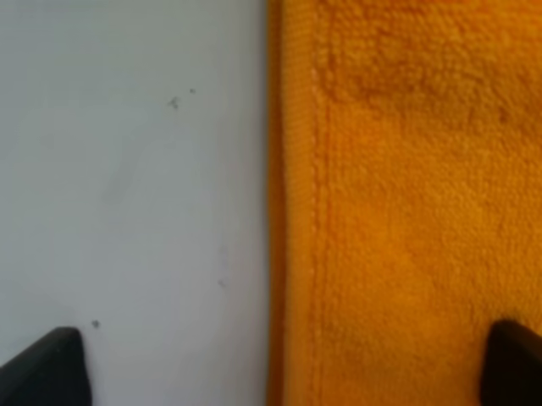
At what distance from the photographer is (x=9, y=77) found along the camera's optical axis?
0.10 meters

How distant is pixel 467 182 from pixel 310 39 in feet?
0.14

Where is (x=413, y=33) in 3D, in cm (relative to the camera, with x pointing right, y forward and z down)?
(2.4, 8.9, -2.9)

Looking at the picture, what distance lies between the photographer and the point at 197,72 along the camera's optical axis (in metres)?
0.10

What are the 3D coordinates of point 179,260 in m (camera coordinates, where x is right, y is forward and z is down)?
(-0.021, 0.115, 0.013)

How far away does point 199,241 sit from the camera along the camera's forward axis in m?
0.11

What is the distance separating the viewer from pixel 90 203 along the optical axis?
10.8cm

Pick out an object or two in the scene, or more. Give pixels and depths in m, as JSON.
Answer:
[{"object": "stitched hem", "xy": [315, 255], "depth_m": 0.104}]

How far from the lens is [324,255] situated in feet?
0.34

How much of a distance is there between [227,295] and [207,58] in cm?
5.4

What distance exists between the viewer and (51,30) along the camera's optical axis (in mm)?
92

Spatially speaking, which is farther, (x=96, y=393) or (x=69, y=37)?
(x=96, y=393)

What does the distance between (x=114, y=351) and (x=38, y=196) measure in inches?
1.70

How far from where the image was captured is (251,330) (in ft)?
0.41

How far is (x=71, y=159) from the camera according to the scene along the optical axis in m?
0.10

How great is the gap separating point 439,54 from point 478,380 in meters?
0.07
